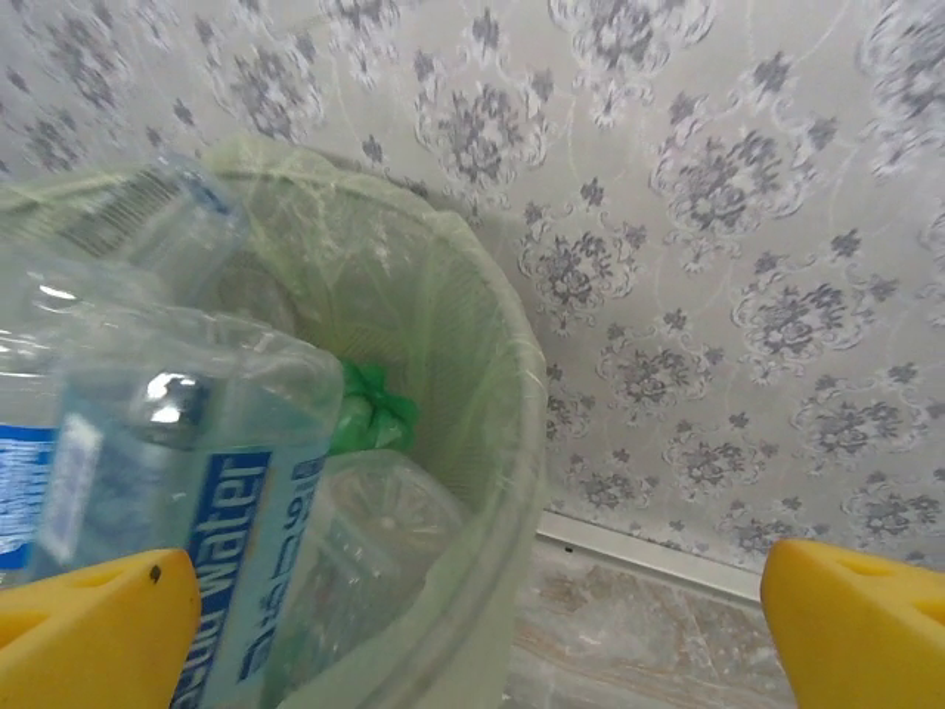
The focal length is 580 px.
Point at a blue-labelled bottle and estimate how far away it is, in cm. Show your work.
Position in the image: (198, 420)
Edge pixels: (52, 469), (300, 538)
Apparent size = √((300 − 52)² + (538 − 469)²) = 257 px
Real size ≈ 6.2 cm
Depth = focal length × real size / apparent size = 580 × 6.2 / 257 = 14.0 cm
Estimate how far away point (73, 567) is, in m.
0.14
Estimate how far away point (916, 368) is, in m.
0.29
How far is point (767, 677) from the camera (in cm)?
38.4
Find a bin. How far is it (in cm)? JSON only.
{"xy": [392, 284], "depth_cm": 26.1}
